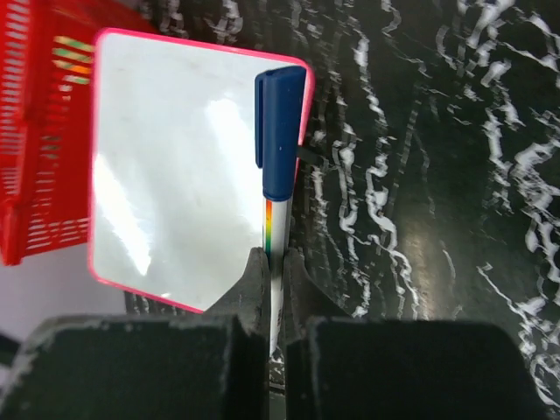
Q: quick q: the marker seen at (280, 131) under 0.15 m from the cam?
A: yes
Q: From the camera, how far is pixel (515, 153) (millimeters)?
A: It's 279 mm away.
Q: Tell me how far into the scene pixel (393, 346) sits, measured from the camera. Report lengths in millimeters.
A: Somewhere near 32 mm.
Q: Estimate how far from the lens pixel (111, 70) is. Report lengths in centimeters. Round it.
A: Close to 42 cm.
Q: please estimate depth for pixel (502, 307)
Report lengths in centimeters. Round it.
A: The camera is 29 cm from pixel (502, 307).
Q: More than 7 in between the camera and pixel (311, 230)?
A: yes
